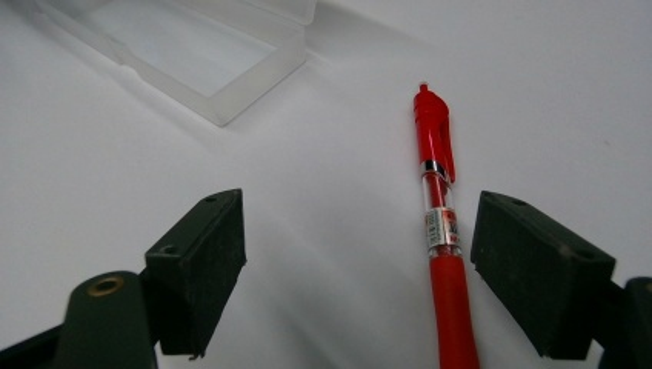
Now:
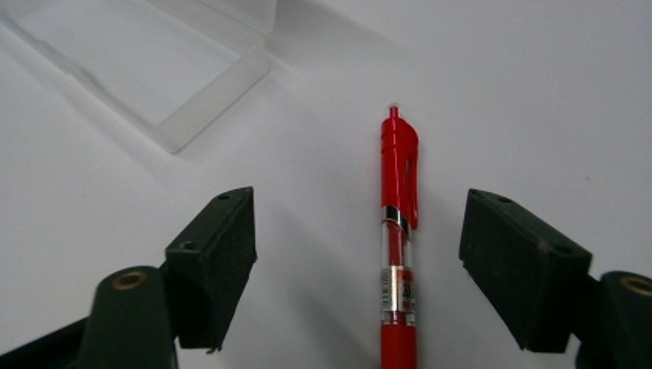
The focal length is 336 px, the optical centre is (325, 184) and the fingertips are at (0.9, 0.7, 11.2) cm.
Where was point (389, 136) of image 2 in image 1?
[422, 106]
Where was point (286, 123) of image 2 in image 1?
[325, 102]
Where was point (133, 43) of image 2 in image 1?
[179, 39]
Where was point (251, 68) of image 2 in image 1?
[291, 56]
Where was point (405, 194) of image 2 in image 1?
[441, 152]
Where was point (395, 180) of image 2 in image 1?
[431, 140]
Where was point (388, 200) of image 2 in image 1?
[426, 156]
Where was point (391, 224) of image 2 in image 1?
[430, 175]
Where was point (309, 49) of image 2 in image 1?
[342, 45]
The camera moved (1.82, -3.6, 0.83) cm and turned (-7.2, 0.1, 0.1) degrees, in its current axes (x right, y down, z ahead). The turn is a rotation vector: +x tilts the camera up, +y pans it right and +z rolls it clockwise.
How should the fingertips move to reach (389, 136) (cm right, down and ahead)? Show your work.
In image 1: (422, 106)
Lens distortion: small
Without the rotation = (422, 106) rotated by (7.2, -0.1, -0.1) degrees = (425, 60)
Shift in y = 60 - 136 = -76 px
Pixels from centre = 60 - 184 = -124 px
Depth = (focal length · move down - pixels from centre · move ahead) / shift = (336 · (-3.6) - (-124) · 0.83) / (-76) = (-1209.6 - (-102.92)) / (-76) = -1106.68 / (-76) = 14.6 cm
Right of the camera = (x - centre x) · depth / focal length = (389 - 325) · 14.6 / 336 = 2.8 cm
Down from the camera = (y - centre y) · depth / focal length = (136 - 184) · 14.6 / 336 = -2.1 cm
Offset = (right, down, depth) - fingertips = (2.8, -2.1, 14.6) - (0.9, 0.7, 11.2) = (1.9, -2.8, 3.4) cm
If I closed now, would that point be between the fingertips? no
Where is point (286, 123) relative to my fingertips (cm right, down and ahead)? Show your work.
In image 1: (325, 102)
Lens distortion: small
Without the rotation = (325, 102) rotated by (7.2, -0.1, -0.1) degrees = (324, 56)
Shift in y = 56 - 123 = -67 px
Pixels from centre = 56 - 184 = -128 px
Depth = (focal length · move down - pixels from centre · move ahead) / shift = (336 · (-3.6) - (-128) · 0.83) / (-67) = (-1209.6 - (-106.24)) / (-67) = -1103.36 / (-67) = 16.5 cm
Right of the camera = (x - centre x) · depth / focal length = (286 - 325) · 16.5 / 336 = -1.9 cm
Down from the camera = (y - centre y) · depth / focal length = (123 - 184) · 16.5 / 336 = -3.0 cm
Offset = (right, down, depth) - fingertips = (-1.9, -3.0, 16.5) - (0.9, 0.7, 11.2) = (-2.8, -3.7, 5.3) cm
If I closed now, would that point be between the fingertips? no
